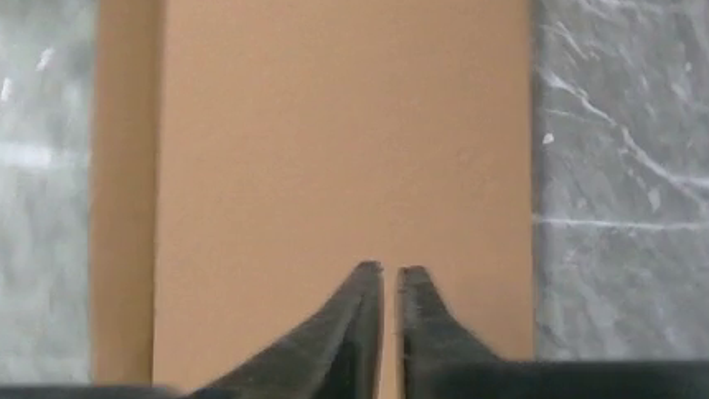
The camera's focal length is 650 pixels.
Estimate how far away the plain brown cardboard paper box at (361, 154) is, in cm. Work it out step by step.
Actual size ≈ 14.9 cm
Opposite edges: (94, 147), (530, 160)
Size in pixels = sqrt((530 - 94)^2 + (160 - 147)^2) = 436 px
Distance from the camera = focal length * actual size / size in pixels = 650 * 14.9 / 436 = 22.2 cm
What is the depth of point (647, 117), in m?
0.28
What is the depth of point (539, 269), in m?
0.27
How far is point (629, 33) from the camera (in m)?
0.28
